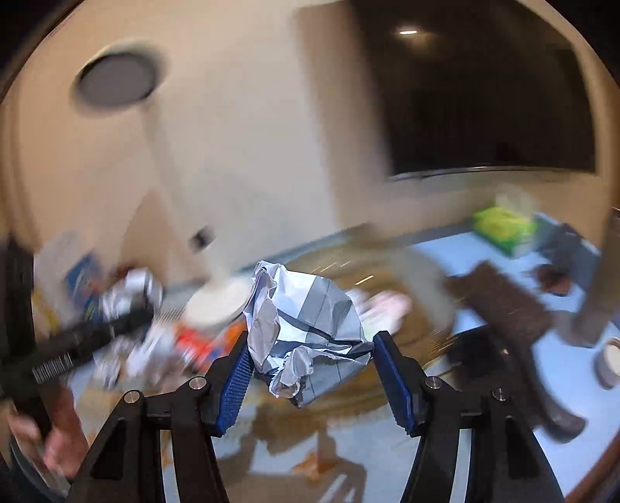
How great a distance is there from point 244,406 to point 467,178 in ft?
2.07

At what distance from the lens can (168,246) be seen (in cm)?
48.5

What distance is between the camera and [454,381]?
0.21 meters

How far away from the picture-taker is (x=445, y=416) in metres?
0.05

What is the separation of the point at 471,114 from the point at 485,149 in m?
0.07

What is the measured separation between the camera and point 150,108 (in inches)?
12.40

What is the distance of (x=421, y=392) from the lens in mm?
70

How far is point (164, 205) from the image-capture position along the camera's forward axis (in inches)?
17.06

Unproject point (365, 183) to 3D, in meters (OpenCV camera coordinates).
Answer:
(0.107, -0.184, 0.453)

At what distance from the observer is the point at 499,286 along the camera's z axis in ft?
0.93

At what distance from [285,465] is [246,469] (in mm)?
44

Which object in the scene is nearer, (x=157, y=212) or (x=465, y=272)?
(x=465, y=272)

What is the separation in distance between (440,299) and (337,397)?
0.21 metres

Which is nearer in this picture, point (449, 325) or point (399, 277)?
point (449, 325)

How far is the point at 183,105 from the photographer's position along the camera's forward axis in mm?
329

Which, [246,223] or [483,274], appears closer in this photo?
[483,274]

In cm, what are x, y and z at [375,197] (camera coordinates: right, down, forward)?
(13.1, -15.9, 47.1)

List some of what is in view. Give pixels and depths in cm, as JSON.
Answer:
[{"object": "bowl", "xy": [426, 332], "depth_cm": 28.2}]
